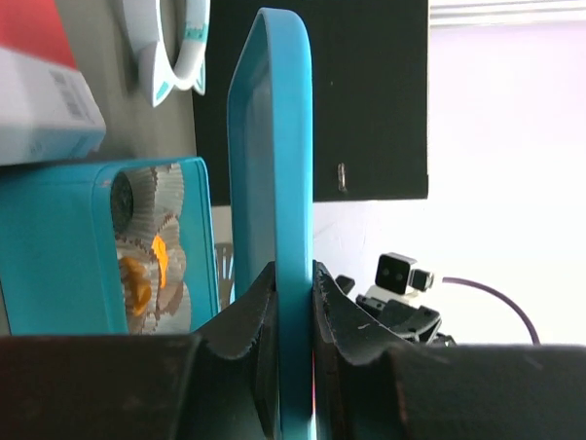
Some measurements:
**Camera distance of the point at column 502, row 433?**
Around 0.029 meters.

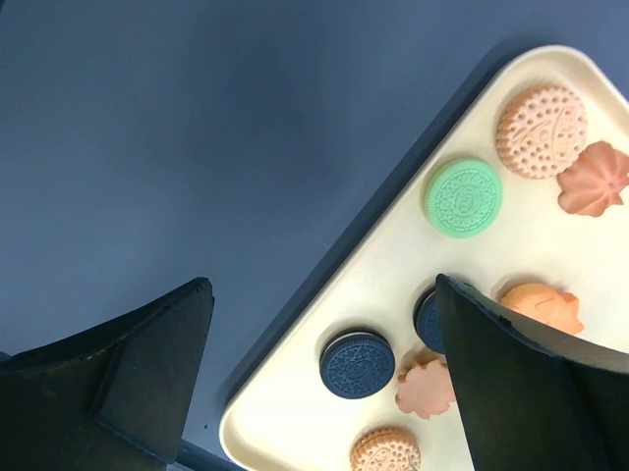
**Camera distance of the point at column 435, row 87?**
Around 0.200 meters.

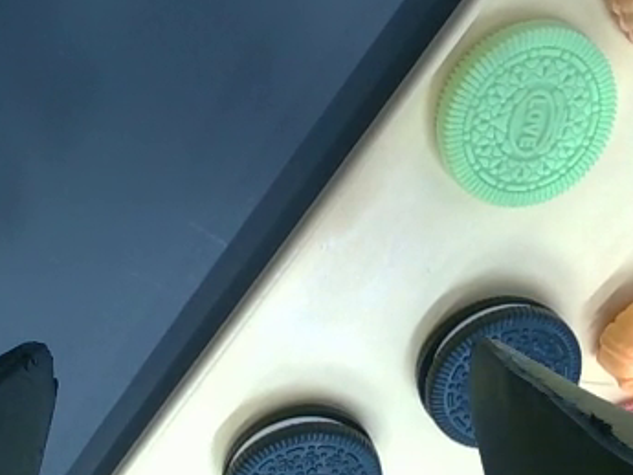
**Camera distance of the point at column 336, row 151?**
Around 0.179 meters.

